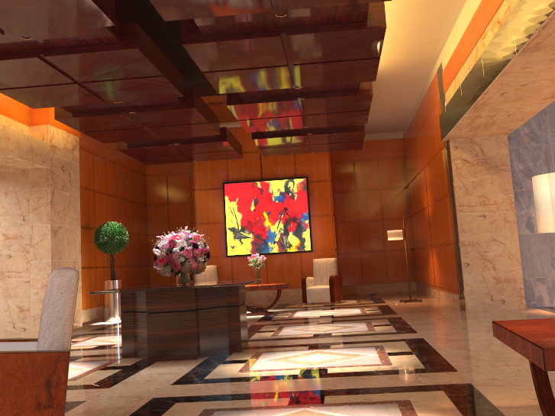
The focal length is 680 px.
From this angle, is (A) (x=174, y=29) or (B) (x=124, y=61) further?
(A) (x=174, y=29)

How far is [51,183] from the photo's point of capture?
11.4 m

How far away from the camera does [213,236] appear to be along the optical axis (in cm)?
1581

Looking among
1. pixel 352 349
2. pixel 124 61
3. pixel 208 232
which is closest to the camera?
pixel 352 349

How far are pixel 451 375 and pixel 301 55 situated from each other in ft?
13.4

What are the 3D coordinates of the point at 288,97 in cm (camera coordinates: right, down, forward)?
(16, -164, 991)

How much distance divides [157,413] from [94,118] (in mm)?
6713

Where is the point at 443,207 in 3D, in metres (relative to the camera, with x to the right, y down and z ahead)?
(2.87, -0.02, 11.65)

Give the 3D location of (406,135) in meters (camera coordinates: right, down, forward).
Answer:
(3.23, -1.81, 16.82)

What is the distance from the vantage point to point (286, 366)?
243 inches

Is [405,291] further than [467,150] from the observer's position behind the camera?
Yes

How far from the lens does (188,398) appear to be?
4976mm

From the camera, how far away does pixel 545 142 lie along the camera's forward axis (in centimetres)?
1081

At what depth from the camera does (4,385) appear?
316 cm

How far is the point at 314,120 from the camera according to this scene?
37.4ft

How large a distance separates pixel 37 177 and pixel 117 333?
3006 millimetres

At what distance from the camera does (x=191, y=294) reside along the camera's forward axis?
707 centimetres

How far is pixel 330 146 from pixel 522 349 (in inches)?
444

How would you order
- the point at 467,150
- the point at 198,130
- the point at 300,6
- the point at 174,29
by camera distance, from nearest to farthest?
the point at 300,6 < the point at 174,29 < the point at 467,150 < the point at 198,130

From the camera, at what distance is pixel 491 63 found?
728 cm

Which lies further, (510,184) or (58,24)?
(510,184)

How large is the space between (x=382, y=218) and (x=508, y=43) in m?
11.3

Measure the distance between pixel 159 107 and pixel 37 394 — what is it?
731 centimetres
